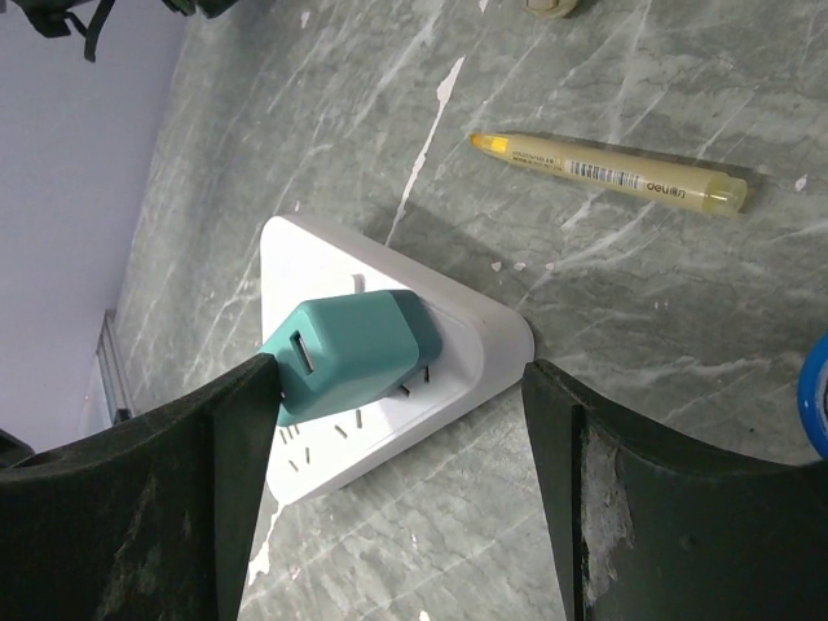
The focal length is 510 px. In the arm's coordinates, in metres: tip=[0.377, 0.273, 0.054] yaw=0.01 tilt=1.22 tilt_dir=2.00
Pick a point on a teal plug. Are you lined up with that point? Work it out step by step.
Teal plug: pixel (352, 349)
Spot straight below the gripper: (413, 364)
Error right in the image ≈ -0.001 m
Error up in the image ≈ 0.003 m
Image right, in the arm's axes = (cos(yaw), sin(yaw)) = (cos(0.01), sin(0.01)) = (1.000, 0.010)
Image up, in the arm's axes = (-sin(yaw), cos(yaw)) = (-0.010, 1.000)
Move = error right × image right + error up × image up = -0.001 × (1.000, 0.010) + 0.003 × (-0.010, 1.000) = (-0.001, 0.003) m
New position = tip + move = (0.377, 0.273) + (-0.001, 0.003) = (0.376, 0.276) m
Length of the move = √((-0.001)² + 0.003²) = 0.003 m
Lined up (within 0.02 m)? 0.003 < 0.02, so yes
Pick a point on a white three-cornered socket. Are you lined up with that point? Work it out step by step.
White three-cornered socket: pixel (481, 339)
Spot straight below the gripper: (413, 364)
Error right in the image ≈ 0.011 m
Error up in the image ≈ 0.008 m
Image right, in the arm's axes = (cos(yaw), sin(yaw)) = (cos(0.01), sin(0.01)) = (1.000, 0.010)
Image up, in the arm's axes = (-sin(yaw), cos(yaw)) = (-0.010, 1.000)
Move = error right × image right + error up × image up = 0.011 × (1.000, 0.010) + 0.008 × (-0.010, 1.000) = (0.011, 0.008) m
New position = tip + move = (0.377, 0.273) + (0.011, 0.008) = (0.388, 0.281) m
Length of the move = √(0.011² + 0.008²) = 0.014 m
Lined up (within 0.02 m)? 0.014 < 0.02, so yes
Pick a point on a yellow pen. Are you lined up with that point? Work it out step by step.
Yellow pen: pixel (608, 171)
Spot straight below the gripper: (413, 364)
Error right in the image ≈ 0.043 m
Error up in the image ≈ 0.058 m
Image right, in the arm's axes = (cos(yaw), sin(yaw)) = (cos(0.01), sin(0.01)) = (1.000, 0.010)
Image up, in the arm's axes = (-sin(yaw), cos(yaw)) = (-0.010, 1.000)
Move = error right × image right + error up × image up = 0.043 × (1.000, 0.010) + 0.058 × (-0.010, 1.000) = (0.042, 0.058) m
New position = tip + move = (0.377, 0.273) + (0.042, 0.058) = (0.419, 0.331) m
Length of the move = √(0.042² + 0.058²) = 0.072 m
Lined up (within 0.02 m)? 0.072 ≥ 0.02, so no
